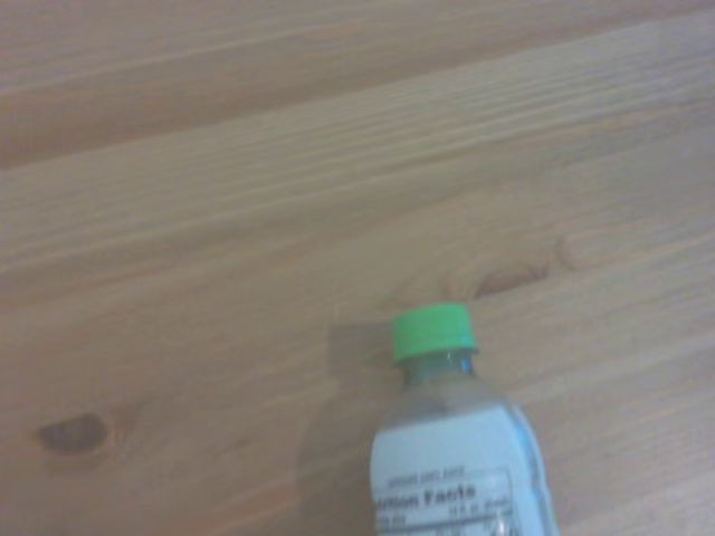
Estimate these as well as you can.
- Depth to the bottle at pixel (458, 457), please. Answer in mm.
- 227 millimeters
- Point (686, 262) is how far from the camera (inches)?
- 12.1 inches
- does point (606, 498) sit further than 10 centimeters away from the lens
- yes
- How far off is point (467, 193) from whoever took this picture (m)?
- 0.309 meters
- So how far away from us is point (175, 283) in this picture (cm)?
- 28.6 centimeters
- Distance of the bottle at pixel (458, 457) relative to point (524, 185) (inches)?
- 5.4 inches
